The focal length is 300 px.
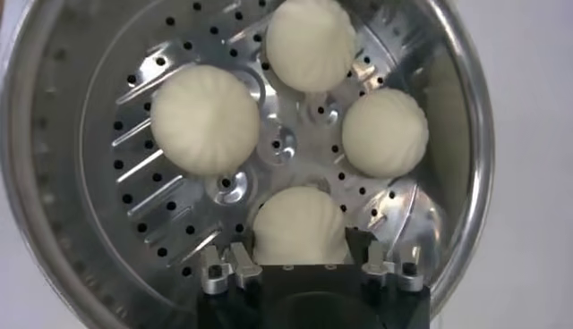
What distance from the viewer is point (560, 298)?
0.33 m

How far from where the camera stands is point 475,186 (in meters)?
0.21

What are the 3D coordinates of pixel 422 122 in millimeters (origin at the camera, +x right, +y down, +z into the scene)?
(103, -36, 226)

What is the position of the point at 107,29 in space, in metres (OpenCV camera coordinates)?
(-0.123, -0.096, 0.198)

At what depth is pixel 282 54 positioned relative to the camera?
0.733ft

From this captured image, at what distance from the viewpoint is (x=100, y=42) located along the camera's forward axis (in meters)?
0.20

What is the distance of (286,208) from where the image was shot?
0.23 meters

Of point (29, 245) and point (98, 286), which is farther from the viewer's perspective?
point (98, 286)

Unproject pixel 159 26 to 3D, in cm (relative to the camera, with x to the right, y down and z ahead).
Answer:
(-9.8, -10.9, 22.1)

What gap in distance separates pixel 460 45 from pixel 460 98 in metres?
0.04

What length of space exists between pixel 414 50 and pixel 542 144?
0.23 meters

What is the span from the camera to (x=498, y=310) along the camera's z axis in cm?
32.4

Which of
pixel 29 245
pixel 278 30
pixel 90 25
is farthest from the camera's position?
pixel 278 30

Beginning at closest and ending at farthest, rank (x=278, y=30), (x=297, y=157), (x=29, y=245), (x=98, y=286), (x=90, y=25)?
(x=29, y=245)
(x=98, y=286)
(x=90, y=25)
(x=278, y=30)
(x=297, y=157)

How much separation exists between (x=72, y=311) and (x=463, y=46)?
0.955 ft

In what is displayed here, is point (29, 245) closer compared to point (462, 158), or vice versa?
point (29, 245)

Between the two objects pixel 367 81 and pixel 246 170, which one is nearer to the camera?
pixel 246 170

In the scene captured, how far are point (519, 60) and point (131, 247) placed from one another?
464 millimetres

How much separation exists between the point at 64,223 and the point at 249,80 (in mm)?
159

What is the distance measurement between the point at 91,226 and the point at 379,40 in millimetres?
272

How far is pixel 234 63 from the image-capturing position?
0.779 feet

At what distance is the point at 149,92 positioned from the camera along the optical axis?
0.723 feet

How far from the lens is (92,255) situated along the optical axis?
177mm
